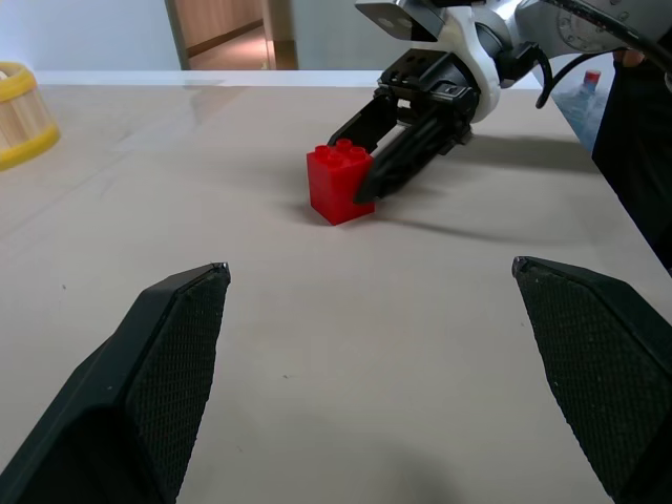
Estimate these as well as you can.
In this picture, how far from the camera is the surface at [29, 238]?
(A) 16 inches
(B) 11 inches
(B)

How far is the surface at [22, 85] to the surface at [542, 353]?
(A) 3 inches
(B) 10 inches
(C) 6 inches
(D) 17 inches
(D)

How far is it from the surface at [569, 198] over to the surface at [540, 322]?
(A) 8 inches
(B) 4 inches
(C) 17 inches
(A)

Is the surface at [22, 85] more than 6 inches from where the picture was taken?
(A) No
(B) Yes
(B)

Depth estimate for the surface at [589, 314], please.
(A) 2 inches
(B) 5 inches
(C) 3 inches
(C)

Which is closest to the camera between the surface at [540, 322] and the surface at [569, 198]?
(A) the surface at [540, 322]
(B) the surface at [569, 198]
(A)

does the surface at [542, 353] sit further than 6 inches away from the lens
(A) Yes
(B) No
(B)

